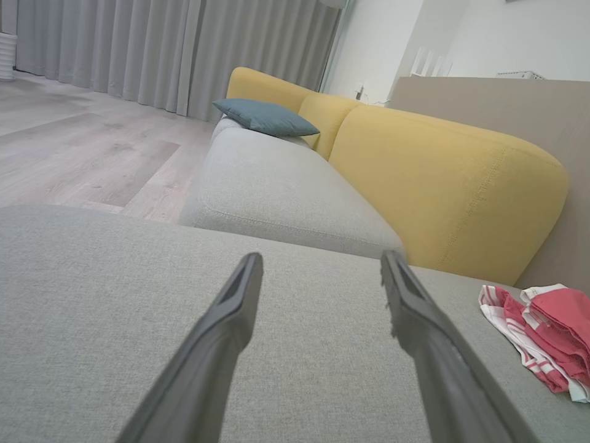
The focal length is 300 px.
| the blue-grey fabric pillow located at (265, 116) camera distance | 5.6 ft |
| sensor-to-point (577, 358) distance | 1.1 ft |
| range to the mustard-yellow backrest located at (449, 184) | 2.4 ft |
| lens-to-point (77, 222) distance | 1.3 ft |
| point (24, 19) distance from viewpoint | 9.6 ft |
| point (8, 47) vs the grey upholstered sofa seat located at (278, 190) depth delta | 5.6 ft |
| more distant of point (313, 95) / point (356, 248) | Point (313, 95) |
| sensor-to-point (285, 96) distance | 9.0 ft |
